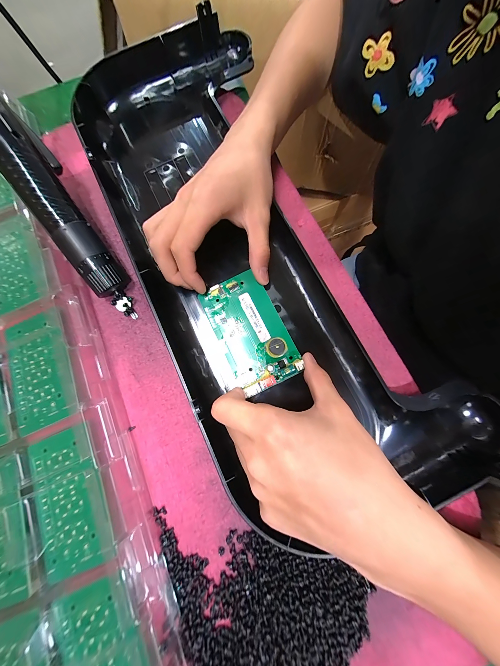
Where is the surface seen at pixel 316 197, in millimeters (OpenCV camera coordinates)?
(146, -299, 531)

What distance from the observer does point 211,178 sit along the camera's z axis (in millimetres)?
188

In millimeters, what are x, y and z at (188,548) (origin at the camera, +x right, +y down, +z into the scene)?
(-49, 172, 193)

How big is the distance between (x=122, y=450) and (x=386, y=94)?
0.421 meters

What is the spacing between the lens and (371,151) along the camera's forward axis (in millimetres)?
438

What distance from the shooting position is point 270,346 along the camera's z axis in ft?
0.681

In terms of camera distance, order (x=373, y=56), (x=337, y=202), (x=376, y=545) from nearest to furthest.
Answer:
(x=376, y=545)
(x=373, y=56)
(x=337, y=202)

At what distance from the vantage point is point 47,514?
19.6 centimetres

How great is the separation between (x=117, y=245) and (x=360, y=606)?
0.374m

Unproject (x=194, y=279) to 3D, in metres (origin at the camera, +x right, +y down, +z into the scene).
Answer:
(-0.049, -0.047, 0.212)

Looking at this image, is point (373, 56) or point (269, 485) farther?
point (373, 56)

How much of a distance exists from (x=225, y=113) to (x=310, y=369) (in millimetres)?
314

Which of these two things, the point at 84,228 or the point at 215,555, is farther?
the point at 84,228

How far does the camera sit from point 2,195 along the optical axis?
260 mm

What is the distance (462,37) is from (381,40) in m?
0.065

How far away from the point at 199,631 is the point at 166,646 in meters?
0.025

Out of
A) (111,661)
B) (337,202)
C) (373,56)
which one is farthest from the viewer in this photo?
(337,202)

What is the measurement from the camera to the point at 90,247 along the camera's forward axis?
21.6cm

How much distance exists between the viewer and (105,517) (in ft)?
0.624

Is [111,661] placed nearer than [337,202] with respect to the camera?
Yes

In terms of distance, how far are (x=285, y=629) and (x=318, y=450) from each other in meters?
0.142

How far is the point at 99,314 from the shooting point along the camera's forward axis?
24.1 cm

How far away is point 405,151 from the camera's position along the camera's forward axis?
0.245 m
